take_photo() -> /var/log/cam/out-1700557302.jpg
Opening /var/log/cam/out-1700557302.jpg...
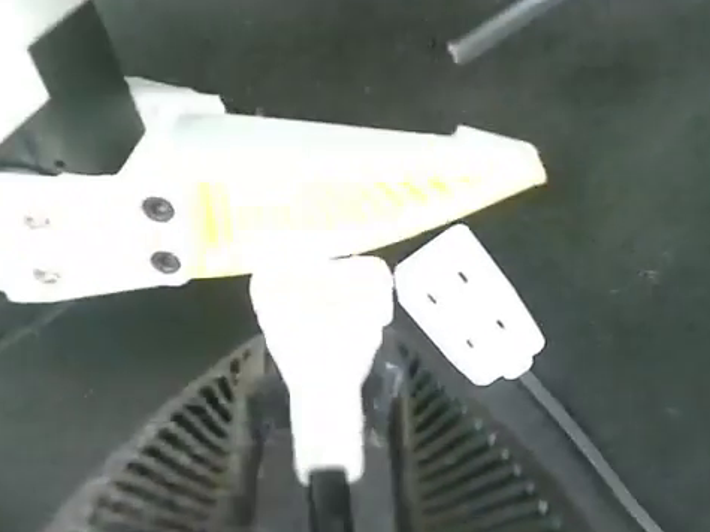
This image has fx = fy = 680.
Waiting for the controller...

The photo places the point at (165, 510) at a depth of 0.090 m.
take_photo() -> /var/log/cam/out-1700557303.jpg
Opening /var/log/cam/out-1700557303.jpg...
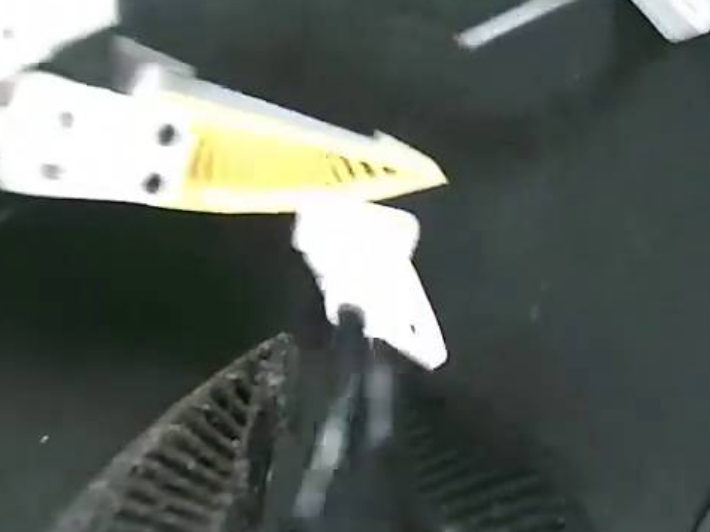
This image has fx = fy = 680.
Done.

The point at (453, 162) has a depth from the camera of 0.242 m.
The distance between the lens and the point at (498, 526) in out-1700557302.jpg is 0.087 m.
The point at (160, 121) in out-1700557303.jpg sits 0.122 m from the camera.
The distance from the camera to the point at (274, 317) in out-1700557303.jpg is 0.236 m.
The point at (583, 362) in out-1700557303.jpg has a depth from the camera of 0.267 m.
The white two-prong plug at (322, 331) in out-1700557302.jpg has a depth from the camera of 0.116 m.
